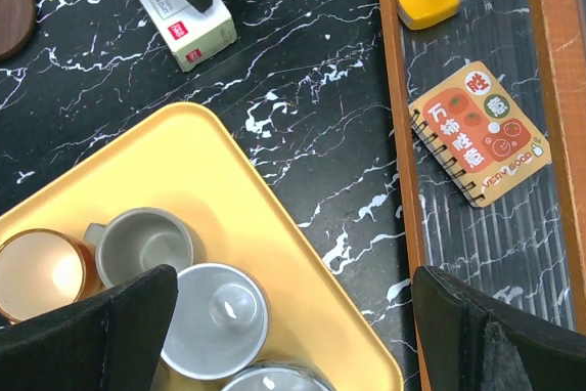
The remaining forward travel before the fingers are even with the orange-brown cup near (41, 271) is 8.1 cm.
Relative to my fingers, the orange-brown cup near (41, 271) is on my left.
